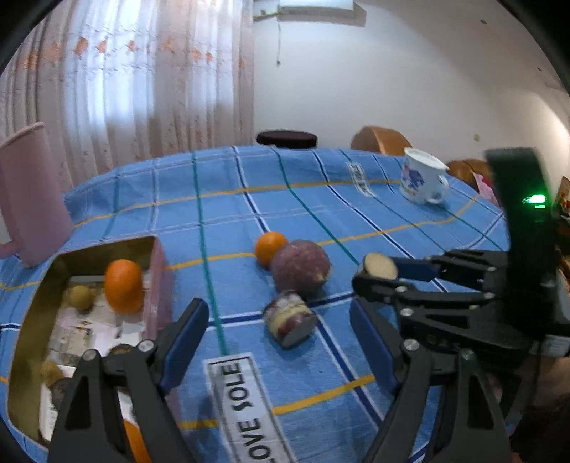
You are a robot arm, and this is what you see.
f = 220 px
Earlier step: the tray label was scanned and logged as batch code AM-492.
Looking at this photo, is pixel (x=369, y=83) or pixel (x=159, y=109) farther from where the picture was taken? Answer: pixel (x=369, y=83)
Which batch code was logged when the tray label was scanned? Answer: The batch code logged was AM-492.
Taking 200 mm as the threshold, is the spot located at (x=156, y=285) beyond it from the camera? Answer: no
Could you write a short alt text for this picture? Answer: A black robotic gripper reaches over a table holding round fruit-like objects and an open box.
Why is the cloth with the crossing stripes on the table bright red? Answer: It isn't red; it's blue.
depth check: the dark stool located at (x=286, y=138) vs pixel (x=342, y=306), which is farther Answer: dark stool located at (x=286, y=138)
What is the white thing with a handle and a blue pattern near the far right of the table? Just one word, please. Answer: Mug
